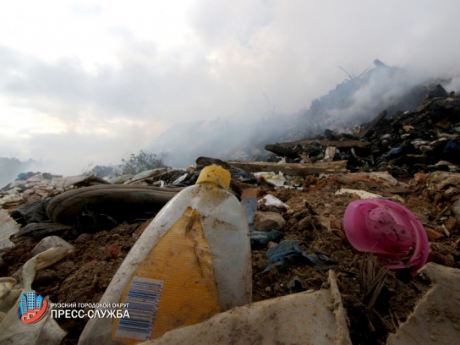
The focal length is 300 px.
Prompt: I need the length of the yellow bottle cap located at (x=215, y=176). Measure in centimetres.
Response: 3.6

